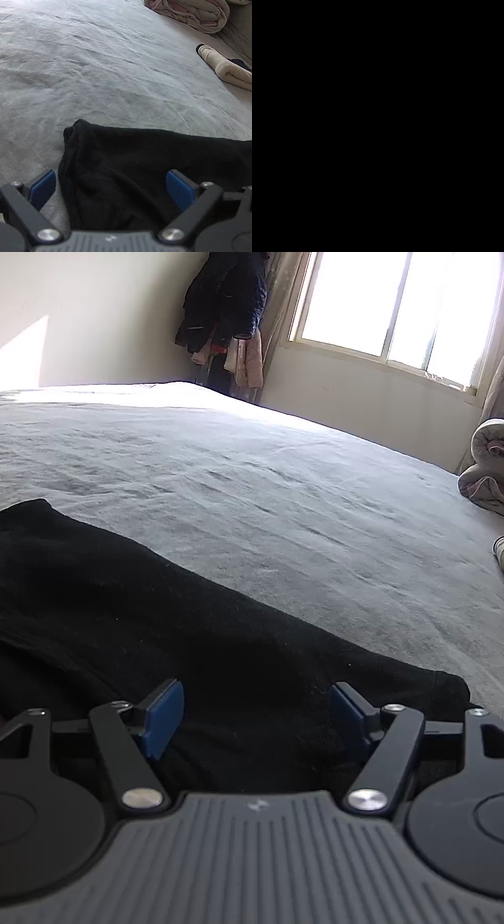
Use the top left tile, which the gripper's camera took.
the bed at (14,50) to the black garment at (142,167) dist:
10 inches
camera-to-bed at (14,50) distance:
11 inches
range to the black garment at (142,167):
8 inches
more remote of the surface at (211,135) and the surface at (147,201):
the surface at (211,135)
